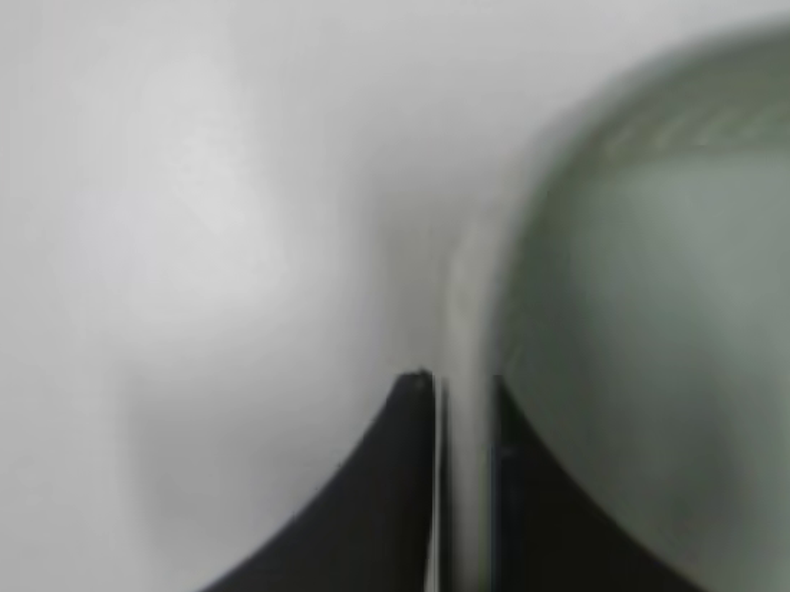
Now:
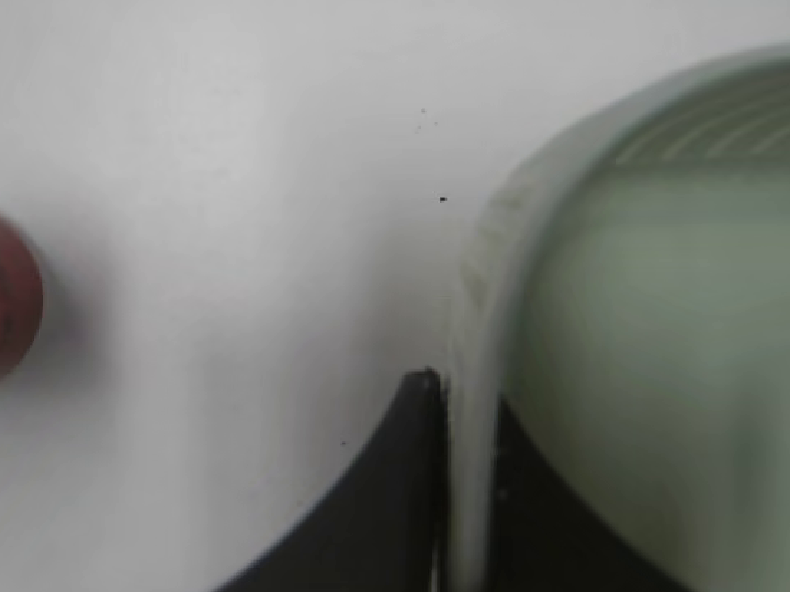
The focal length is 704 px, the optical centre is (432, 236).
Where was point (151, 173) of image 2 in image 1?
out of view
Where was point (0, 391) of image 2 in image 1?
out of view
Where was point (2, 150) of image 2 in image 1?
out of view
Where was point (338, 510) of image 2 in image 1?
on the gripper
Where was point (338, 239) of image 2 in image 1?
out of view
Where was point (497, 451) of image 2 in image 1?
on the gripper
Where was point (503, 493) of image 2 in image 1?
on the gripper
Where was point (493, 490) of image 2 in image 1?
on the gripper
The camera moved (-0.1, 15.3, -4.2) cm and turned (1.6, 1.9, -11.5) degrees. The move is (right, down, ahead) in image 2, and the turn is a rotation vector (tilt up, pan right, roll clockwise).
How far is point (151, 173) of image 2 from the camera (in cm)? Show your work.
Match in image 1: out of view, so can't triangulate
Depth ~ 19.5 cm
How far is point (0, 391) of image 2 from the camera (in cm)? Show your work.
Match in image 1: out of view, so can't triangulate
Depth ~ 19.3 cm
